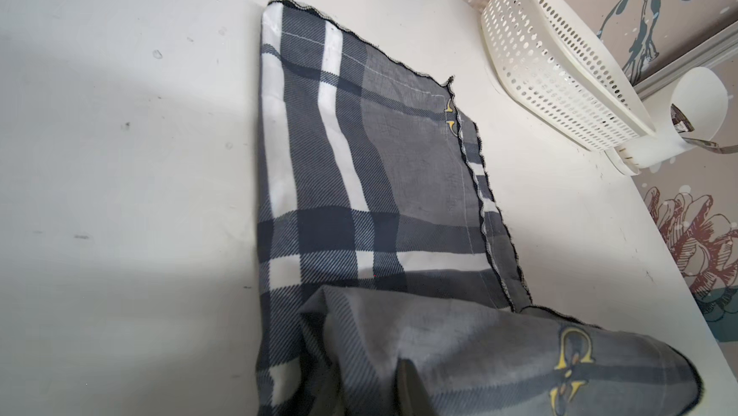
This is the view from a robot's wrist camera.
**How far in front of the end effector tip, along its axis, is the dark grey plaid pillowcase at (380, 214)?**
96 millimetres

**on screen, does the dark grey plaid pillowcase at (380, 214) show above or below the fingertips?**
above

